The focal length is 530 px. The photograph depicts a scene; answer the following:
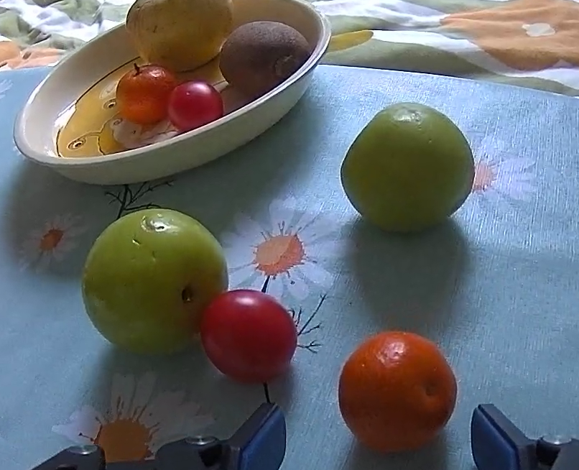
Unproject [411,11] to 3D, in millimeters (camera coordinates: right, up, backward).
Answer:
(179, 355, -777)

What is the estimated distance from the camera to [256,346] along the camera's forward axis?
0.172 meters

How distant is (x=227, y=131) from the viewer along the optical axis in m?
0.248

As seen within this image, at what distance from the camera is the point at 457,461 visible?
0.495 feet

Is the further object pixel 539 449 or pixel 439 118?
pixel 439 118

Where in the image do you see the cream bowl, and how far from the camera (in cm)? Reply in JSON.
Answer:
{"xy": [116, 169], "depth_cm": 24.7}

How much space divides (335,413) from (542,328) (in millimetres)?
81

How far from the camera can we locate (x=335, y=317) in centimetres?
19.9

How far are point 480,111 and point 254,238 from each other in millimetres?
142

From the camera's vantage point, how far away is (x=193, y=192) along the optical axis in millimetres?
266

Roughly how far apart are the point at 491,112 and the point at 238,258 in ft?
0.517

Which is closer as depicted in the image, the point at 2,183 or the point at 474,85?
the point at 474,85

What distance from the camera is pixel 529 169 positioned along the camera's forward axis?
0.774ft

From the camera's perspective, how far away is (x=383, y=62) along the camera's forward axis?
642mm

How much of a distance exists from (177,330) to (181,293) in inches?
0.53

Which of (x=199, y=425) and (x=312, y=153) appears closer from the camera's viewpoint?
(x=199, y=425)

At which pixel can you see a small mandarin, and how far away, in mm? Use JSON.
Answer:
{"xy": [396, 388], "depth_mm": 143}

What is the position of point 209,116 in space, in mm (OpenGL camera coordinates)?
(-42, 61, -273)

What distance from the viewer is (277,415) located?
0.410ft

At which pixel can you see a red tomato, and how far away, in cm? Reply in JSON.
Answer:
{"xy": [248, 335], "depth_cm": 17.2}
